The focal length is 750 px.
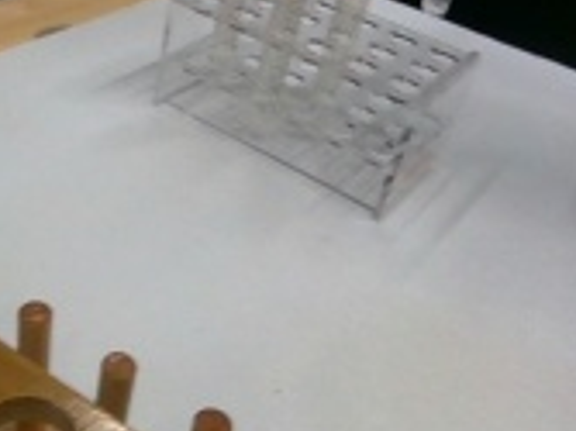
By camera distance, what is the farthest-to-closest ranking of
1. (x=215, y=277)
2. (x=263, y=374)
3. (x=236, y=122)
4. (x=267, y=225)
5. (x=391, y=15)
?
1. (x=391, y=15)
2. (x=236, y=122)
3. (x=267, y=225)
4. (x=215, y=277)
5. (x=263, y=374)

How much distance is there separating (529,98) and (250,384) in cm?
35.1

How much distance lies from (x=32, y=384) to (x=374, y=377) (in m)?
0.175

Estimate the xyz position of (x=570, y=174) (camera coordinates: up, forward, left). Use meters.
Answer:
(0.025, 0.485, -0.168)

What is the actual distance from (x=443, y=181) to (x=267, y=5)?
0.466 feet

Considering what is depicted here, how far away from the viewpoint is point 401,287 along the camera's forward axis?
0.366m

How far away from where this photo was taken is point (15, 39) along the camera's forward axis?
51.5 centimetres

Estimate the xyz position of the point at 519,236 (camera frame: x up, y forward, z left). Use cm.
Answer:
(-1.1, 42.0, -11.9)

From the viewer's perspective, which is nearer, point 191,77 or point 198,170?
point 198,170

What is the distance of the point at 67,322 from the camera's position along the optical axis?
0.300 metres

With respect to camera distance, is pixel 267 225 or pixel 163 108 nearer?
pixel 267 225

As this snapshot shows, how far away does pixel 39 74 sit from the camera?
44.8cm

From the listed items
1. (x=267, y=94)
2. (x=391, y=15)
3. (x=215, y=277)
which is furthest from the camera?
(x=391, y=15)

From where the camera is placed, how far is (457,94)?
0.414 meters

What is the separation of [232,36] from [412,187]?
13.1cm

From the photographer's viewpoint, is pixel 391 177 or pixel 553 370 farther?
pixel 391 177

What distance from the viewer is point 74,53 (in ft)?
1.568

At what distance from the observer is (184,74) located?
44.8 centimetres

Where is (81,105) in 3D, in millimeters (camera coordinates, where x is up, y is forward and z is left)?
(65, 430, 123)

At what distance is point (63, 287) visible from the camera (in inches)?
12.37

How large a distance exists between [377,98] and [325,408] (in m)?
0.156

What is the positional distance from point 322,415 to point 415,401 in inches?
1.61

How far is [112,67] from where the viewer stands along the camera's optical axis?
0.475 m
